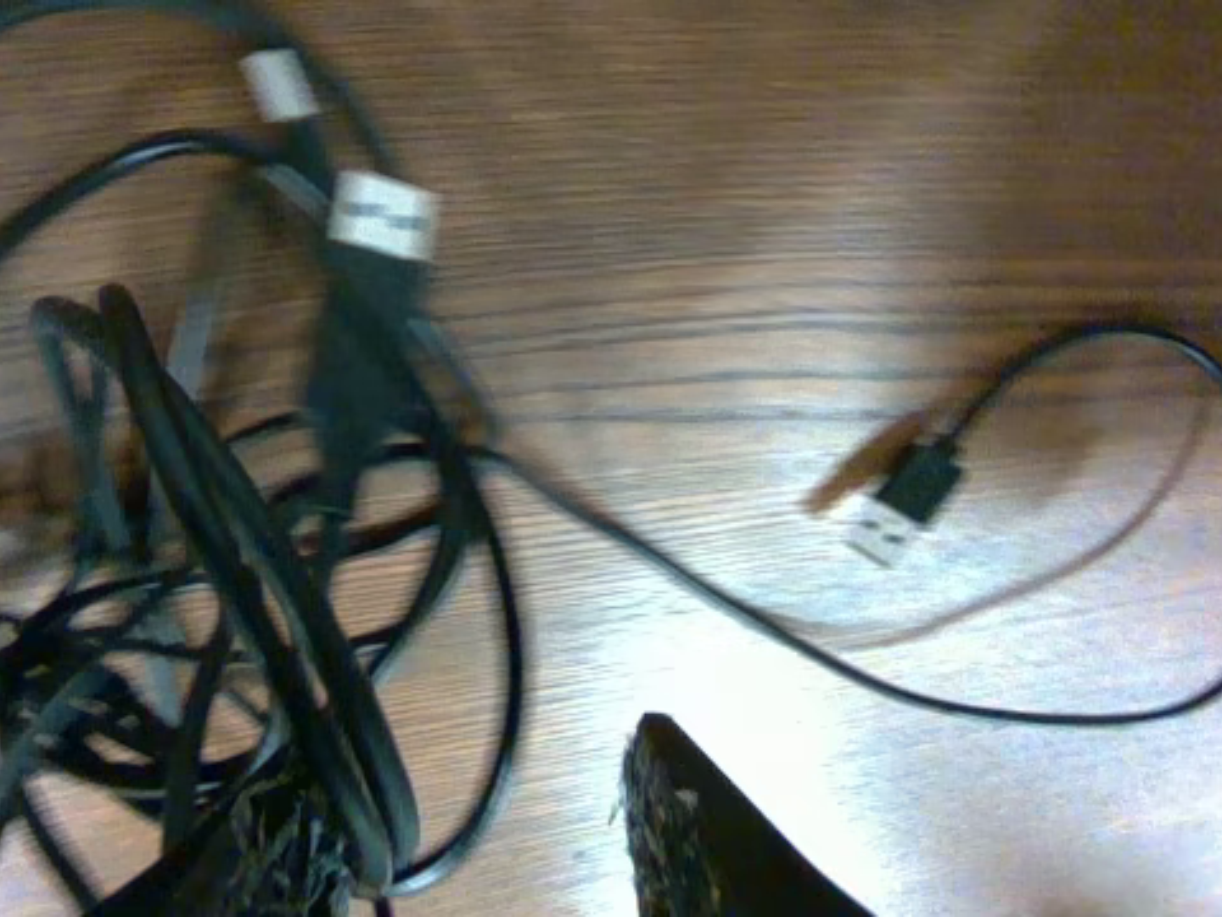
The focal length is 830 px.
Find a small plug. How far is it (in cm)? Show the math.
Position in the image: (905, 505)
Edges: (866, 554), (949, 441)
Apparent span = √((949 - 866)² + (554 - 441)²) = 140 px
Physical span ≈ 3.4 cm
Depth = focal length · physical span / apparent span = 830 · 3.4 / 140 = 20.2 cm
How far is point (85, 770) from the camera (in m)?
0.167
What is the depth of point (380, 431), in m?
0.165
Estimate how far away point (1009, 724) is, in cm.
25.8
